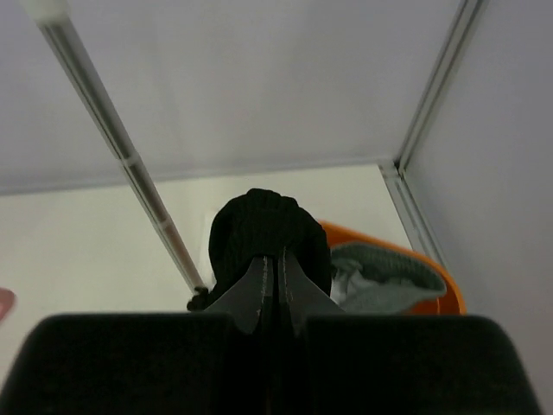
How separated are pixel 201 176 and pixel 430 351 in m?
0.789

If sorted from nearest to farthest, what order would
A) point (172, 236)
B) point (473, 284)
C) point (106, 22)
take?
point (172, 236)
point (106, 22)
point (473, 284)

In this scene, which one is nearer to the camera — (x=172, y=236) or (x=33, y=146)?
(x=172, y=236)

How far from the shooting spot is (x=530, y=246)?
19.36 inches

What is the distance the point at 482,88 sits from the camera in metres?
0.559

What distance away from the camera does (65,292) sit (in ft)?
1.992

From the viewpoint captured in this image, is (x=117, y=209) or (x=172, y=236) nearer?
(x=172, y=236)

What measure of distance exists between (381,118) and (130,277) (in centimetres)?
60.9

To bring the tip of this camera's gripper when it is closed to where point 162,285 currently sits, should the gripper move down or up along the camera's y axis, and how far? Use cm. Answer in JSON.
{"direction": "down", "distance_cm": 11.8}

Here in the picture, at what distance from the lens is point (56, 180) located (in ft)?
2.468

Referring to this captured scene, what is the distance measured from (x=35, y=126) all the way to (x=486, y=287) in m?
0.883

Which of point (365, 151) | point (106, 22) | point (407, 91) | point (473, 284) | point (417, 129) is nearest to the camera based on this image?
point (106, 22)

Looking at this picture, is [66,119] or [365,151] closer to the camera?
[66,119]

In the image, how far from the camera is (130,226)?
0.698m

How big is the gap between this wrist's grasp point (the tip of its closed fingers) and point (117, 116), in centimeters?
21.5

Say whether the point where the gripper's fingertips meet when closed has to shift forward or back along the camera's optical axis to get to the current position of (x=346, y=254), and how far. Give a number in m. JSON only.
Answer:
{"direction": "forward", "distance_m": 0.340}

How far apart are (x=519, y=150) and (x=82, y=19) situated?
681 millimetres

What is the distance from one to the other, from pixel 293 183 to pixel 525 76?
1.508 ft

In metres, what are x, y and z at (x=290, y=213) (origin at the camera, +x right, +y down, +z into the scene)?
(0.005, 0.001, 0.153)

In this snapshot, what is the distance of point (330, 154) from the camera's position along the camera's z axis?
0.808 m

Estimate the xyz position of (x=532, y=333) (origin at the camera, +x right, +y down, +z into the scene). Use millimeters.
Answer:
(379, 183, 502)

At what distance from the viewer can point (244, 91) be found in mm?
643

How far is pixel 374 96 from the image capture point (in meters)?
0.691

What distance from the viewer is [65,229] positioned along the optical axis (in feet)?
2.258

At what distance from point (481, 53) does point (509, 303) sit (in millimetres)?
413

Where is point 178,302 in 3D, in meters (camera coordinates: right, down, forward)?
(-0.181, 0.162, 0.601)

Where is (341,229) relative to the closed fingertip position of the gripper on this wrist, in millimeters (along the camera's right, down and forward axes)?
(93, 8, 349)
